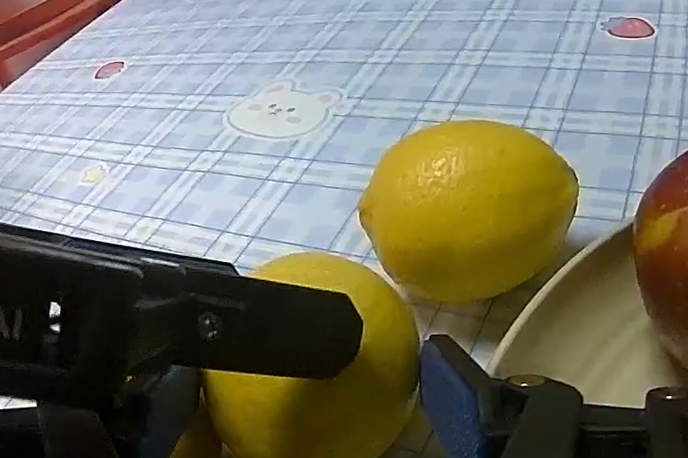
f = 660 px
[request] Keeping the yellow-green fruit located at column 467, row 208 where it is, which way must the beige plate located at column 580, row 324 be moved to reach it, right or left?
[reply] left
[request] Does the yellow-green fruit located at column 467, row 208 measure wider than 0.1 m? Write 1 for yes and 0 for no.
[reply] 0
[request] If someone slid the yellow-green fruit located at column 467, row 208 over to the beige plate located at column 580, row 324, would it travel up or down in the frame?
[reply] down
